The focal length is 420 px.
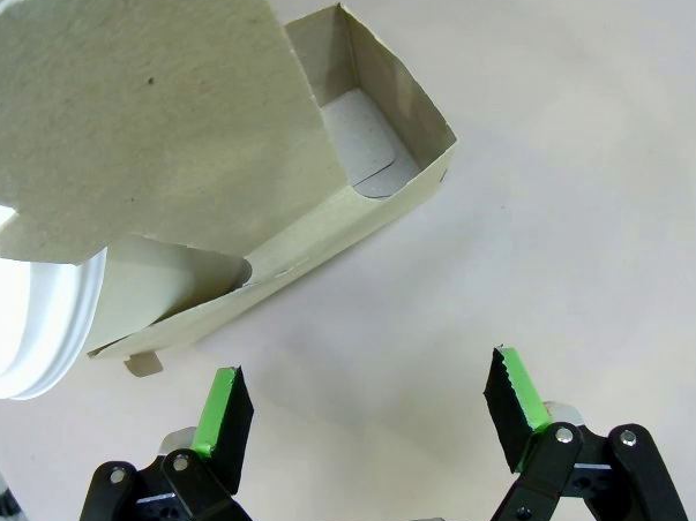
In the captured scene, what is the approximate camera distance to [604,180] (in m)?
0.225

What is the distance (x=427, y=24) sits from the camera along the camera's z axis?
0.811ft

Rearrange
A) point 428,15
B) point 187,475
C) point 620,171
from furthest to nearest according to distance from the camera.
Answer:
point 428,15, point 620,171, point 187,475

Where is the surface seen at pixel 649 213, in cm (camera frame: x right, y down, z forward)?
(19.3, -3.0, 21.8)

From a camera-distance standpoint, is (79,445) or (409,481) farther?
(79,445)

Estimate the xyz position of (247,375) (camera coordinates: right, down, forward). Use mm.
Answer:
(-61, 70, 245)

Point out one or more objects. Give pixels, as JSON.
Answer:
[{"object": "carrier", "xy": [367, 208]}]

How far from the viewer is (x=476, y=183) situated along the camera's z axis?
23.6 centimetres

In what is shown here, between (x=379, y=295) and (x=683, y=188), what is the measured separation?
0.222 m

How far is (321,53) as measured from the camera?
7.46 inches

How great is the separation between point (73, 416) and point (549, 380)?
34.0cm

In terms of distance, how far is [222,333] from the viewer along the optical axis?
249 mm

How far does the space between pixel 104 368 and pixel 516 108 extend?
33.0cm

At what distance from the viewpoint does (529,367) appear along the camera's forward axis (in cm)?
22.3

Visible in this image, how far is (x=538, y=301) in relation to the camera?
22.5cm

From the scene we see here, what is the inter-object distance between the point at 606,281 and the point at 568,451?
0.179 metres

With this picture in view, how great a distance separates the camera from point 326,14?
0.536 ft

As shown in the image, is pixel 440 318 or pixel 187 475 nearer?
pixel 187 475
